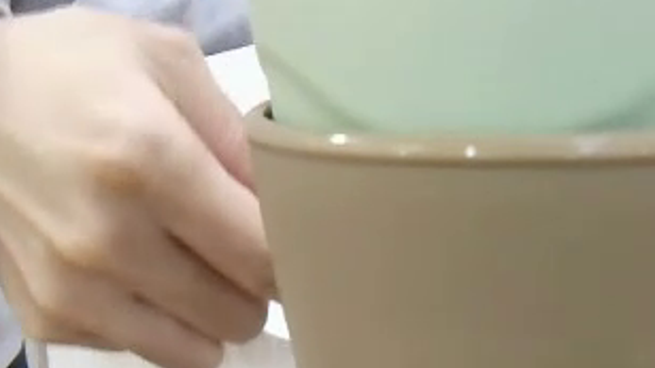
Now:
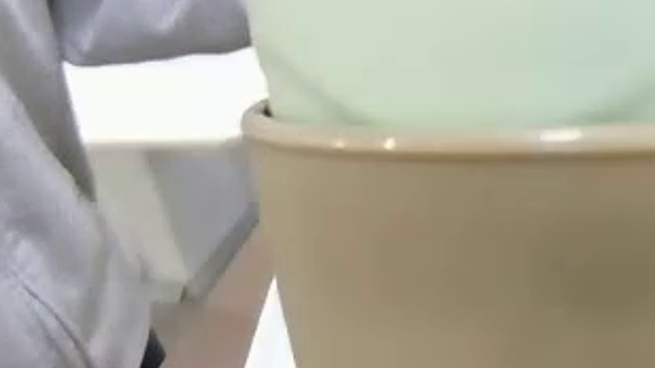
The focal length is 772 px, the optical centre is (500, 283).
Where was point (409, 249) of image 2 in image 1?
moved
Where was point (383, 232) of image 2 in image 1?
moved
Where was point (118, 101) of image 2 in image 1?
hidden
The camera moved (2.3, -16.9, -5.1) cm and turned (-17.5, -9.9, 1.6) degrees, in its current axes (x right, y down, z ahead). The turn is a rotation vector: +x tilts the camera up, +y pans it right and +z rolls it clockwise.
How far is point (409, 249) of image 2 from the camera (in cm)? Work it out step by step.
Match in image 1: it moved, so can't triangulate
Depth by eye ≈ 7.0 cm
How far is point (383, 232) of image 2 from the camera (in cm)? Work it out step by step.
Match in image 1: it moved, so can't triangulate
Depth by eye ≈ 7.0 cm
